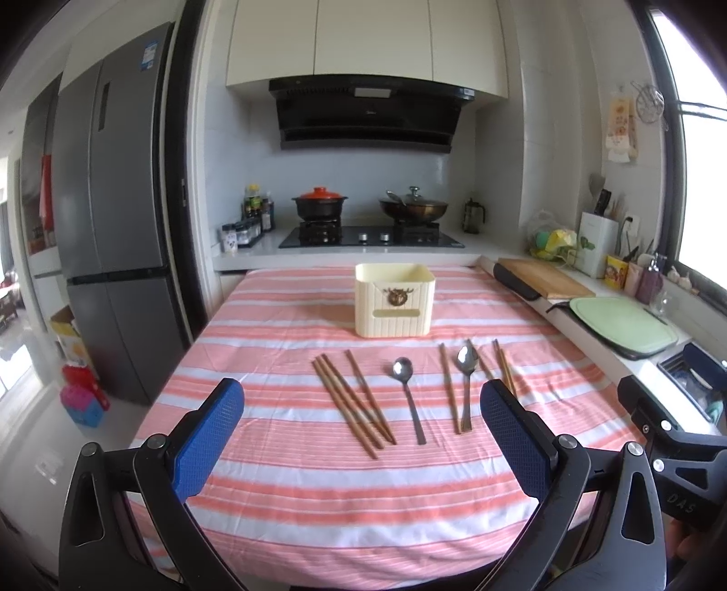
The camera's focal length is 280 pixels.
Width across the box @ 395,296, please. Measure in inches. Use a full sentence.
=> The box @ 395,296 measures 6.3 in across.
Between the spoon @ 402,368 and the striped cloth, which is further from where the shot was taken? Use a full sentence.
=> Of the pair the striped cloth and the spoon @ 402,368, the one farther out is the spoon.
